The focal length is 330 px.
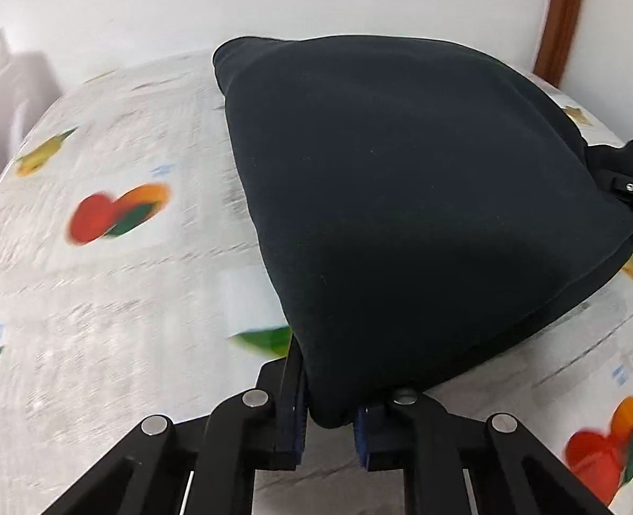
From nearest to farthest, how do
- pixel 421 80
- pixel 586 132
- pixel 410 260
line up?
1. pixel 410 260
2. pixel 421 80
3. pixel 586 132

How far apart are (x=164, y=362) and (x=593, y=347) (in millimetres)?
232

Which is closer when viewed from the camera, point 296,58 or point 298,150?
point 298,150

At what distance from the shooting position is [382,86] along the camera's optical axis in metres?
0.128

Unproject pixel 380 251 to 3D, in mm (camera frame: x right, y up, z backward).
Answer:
(17, 1, -87)

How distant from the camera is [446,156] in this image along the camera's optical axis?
10.6cm

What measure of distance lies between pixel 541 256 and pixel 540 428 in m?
0.090

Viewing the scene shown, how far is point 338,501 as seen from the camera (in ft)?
0.331

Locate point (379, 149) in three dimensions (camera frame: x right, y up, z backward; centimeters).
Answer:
(2.1, 3.7, -10.6)

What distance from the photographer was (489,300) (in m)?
0.086

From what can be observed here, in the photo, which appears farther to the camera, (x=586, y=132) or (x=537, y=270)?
(x=586, y=132)

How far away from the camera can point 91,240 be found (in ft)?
0.594

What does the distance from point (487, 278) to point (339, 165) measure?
58 millimetres

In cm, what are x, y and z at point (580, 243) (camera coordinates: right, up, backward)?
(10.1, 0.5, -9.6)

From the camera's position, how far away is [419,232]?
0.292ft

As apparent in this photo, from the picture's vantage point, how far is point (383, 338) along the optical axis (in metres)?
0.082

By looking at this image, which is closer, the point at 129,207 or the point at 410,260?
the point at 410,260

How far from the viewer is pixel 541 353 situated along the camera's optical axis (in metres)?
0.138

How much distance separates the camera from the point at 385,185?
97 mm

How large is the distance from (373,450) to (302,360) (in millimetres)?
32

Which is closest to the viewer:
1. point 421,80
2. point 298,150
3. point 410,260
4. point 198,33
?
point 410,260

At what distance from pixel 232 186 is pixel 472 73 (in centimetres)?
16.5

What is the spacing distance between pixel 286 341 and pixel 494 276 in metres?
0.094
